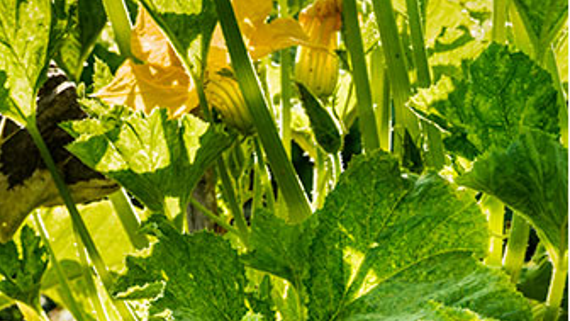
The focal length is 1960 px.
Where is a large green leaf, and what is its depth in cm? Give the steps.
Pixel: (340, 292)
Edges: (122, 292), (509, 282)
Size in the image = √((509 - 122)² + (292 - 282)²) = 387 px
Physical size ≈ 21.2 cm
Depth = focal length · physical size / size in the image = 1960 · 21.2 / 387 = 107.4 cm
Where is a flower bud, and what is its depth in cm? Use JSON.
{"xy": [319, 45], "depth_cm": 130.1}
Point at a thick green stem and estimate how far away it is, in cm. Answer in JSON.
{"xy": [241, 53], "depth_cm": 117.8}
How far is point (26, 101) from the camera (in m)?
1.257
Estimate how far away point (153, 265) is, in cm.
110.5
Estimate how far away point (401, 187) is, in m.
1.085
